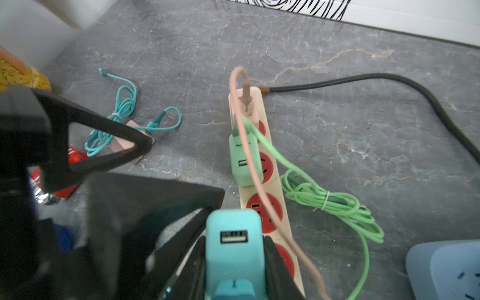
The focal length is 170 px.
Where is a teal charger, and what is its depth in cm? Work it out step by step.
Pixel: (234, 246)
Endpoints: (205, 254), (264, 254)
Size in the image = 264 - 205 = 59 px
Actual size ≈ 2.5 cm
Distance from the camera = focal length * actual size / size in the image = 170 * 2.5 / 59 = 7.2 cm
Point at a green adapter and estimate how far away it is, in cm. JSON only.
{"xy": [240, 171], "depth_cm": 14.2}
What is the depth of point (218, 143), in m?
0.243
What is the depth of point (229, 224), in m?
0.077
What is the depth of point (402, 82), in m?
0.237
